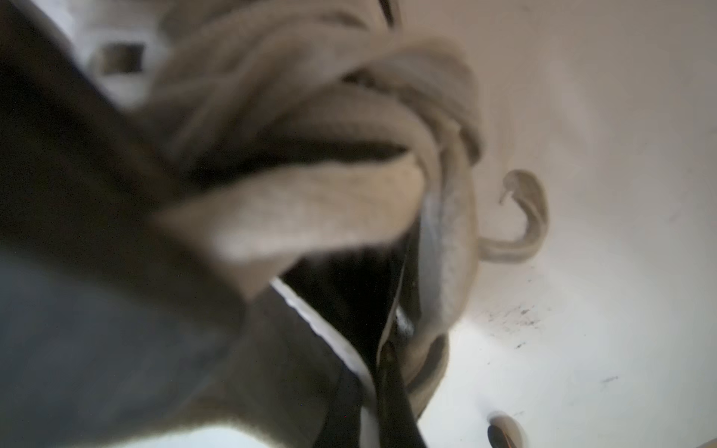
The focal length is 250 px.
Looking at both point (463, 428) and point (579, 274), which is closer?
point (579, 274)

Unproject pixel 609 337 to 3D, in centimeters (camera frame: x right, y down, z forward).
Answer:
(18.8, 8.4, 19.1)

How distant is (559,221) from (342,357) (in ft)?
0.49

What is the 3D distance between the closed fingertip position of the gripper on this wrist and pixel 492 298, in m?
0.11

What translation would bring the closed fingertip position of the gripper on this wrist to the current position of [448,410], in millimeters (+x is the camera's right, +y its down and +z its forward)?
(70, 97, 114)

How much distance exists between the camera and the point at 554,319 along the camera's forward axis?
0.587 feet

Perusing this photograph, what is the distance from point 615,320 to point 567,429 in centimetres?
12.0

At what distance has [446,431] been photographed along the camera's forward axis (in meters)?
0.22

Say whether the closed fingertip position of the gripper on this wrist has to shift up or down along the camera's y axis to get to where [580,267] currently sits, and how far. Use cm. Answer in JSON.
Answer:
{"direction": "up", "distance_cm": 2.2}

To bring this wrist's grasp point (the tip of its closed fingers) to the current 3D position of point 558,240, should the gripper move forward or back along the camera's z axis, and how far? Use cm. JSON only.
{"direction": "forward", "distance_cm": 6.1}

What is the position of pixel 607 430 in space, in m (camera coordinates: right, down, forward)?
(0.231, 0.186, 0.237)

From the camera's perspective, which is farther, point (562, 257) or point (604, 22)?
point (562, 257)

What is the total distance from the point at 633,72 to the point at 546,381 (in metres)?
0.21

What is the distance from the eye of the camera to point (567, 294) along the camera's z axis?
0.17 metres

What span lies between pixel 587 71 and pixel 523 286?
11.8 centimetres

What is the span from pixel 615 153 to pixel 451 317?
0.455 ft

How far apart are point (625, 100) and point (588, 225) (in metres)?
0.07

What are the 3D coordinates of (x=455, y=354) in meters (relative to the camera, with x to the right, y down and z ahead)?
(0.068, 0.092, 0.185)

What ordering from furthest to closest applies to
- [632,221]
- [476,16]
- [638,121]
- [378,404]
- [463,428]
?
[463,428] > [632,221] > [638,121] > [476,16] > [378,404]

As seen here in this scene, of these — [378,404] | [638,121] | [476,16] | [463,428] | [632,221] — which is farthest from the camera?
[463,428]

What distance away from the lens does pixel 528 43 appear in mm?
120

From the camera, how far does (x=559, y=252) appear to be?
6.27 inches

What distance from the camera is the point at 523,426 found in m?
0.22

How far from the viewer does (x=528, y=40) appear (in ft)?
0.39

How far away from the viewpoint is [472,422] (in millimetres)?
216

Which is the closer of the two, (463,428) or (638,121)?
(638,121)

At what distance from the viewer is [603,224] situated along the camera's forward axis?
0.16 m
